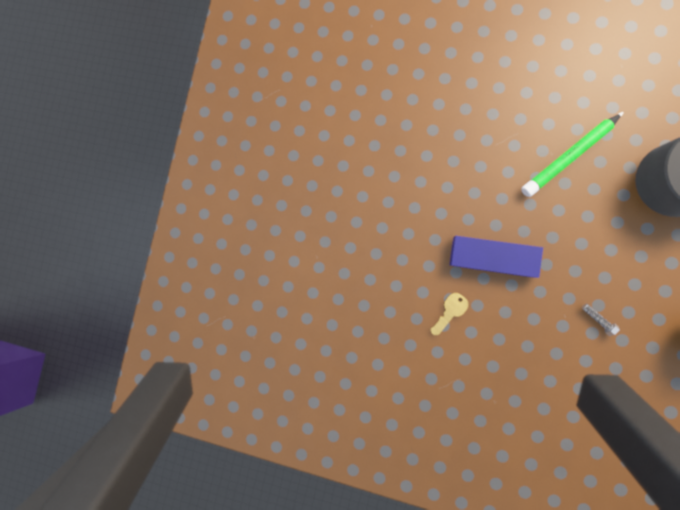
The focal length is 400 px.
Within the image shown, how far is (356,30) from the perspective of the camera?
0.369m

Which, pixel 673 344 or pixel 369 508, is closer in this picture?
pixel 673 344

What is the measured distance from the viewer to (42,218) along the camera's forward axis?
140.0 cm

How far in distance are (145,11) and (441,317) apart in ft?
5.169

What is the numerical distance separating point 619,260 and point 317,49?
32.4cm

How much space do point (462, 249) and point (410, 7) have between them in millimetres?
227

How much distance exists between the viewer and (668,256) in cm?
33.0

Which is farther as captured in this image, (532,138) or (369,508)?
(369,508)

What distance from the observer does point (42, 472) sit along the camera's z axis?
136.1 cm

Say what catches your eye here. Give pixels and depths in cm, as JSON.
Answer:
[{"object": "bolt", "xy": [602, 320], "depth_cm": 32.7}, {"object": "key", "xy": [450, 312], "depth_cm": 34.5}, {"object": "pen", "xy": [569, 155], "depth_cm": 33.3}, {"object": "block", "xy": [496, 256], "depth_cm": 33.4}]

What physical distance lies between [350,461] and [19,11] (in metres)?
1.926

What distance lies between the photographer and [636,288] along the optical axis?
33.2 centimetres

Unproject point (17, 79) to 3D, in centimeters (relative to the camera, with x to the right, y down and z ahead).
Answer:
(-116.2, -63.1, 143.5)

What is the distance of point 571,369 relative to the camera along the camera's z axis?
0.335 m

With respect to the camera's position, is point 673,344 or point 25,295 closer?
point 673,344

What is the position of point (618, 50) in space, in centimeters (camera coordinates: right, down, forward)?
(23.9, -17.5, 34.2)

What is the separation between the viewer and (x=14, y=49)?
1.442m

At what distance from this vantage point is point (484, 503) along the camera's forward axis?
13.34 inches
